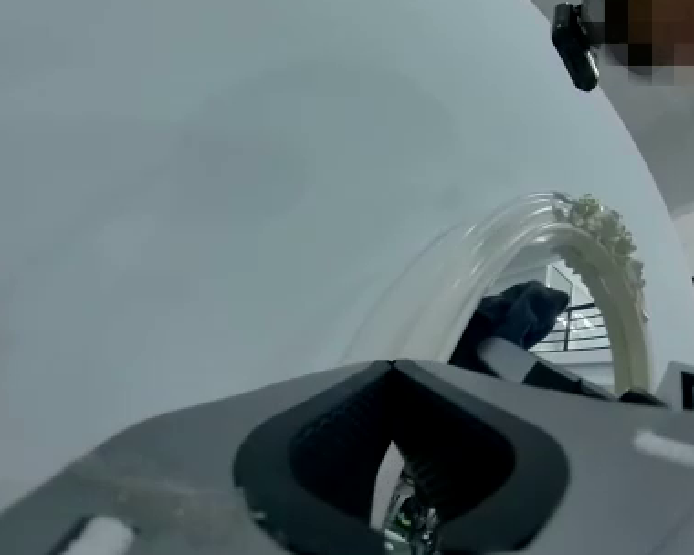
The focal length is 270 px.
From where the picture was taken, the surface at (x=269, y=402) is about eight centimetres away.
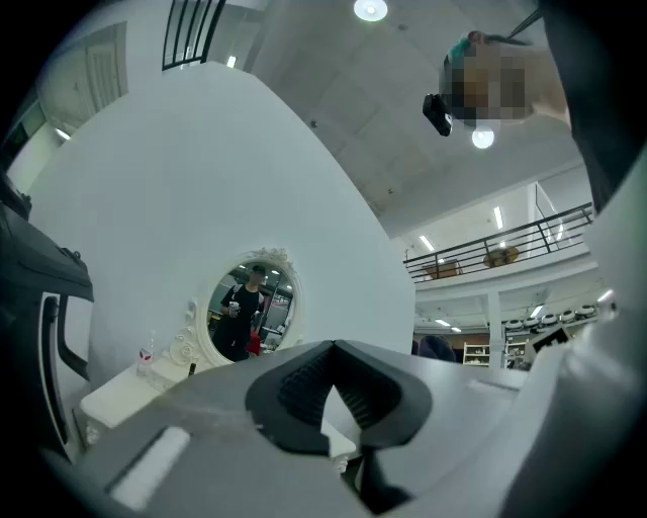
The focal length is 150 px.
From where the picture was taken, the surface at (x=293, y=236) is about ninety-eight centimetres away.
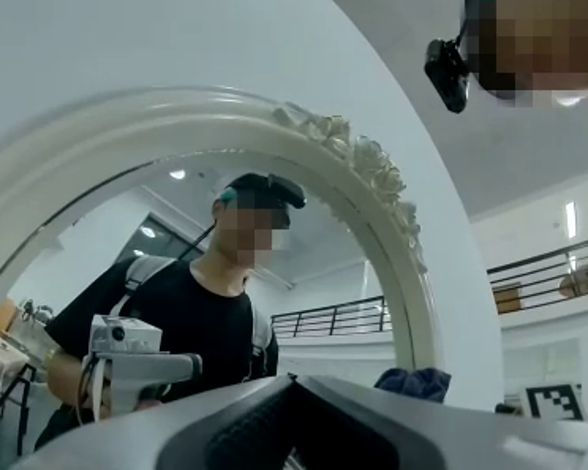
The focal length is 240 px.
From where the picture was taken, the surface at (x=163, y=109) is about fourteen centimetres away.
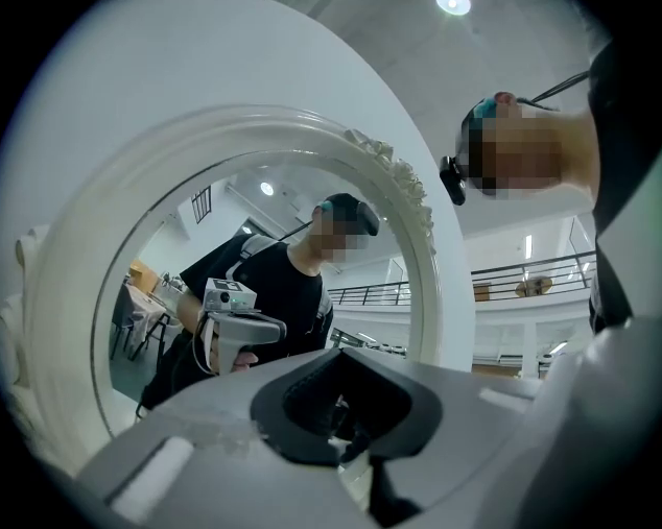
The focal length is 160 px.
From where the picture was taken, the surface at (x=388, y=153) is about twenty-four centimetres away.
